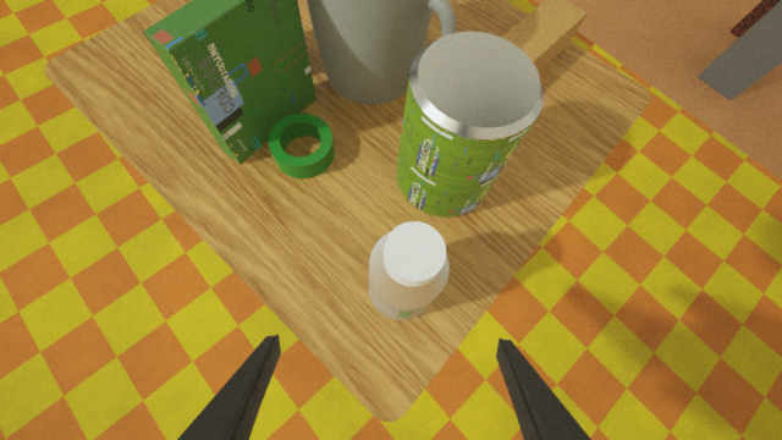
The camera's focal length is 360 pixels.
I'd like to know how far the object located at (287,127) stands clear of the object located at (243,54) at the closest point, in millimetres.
5
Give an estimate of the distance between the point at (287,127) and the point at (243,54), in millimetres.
68
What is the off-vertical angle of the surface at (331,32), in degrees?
3
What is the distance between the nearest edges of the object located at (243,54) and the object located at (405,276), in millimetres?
137
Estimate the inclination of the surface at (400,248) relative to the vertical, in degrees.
90
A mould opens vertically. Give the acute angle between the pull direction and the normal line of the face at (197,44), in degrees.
90
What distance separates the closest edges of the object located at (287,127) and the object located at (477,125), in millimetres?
52
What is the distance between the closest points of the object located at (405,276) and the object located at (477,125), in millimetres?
38
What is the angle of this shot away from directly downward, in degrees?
23
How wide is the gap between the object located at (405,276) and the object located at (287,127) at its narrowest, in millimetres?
88
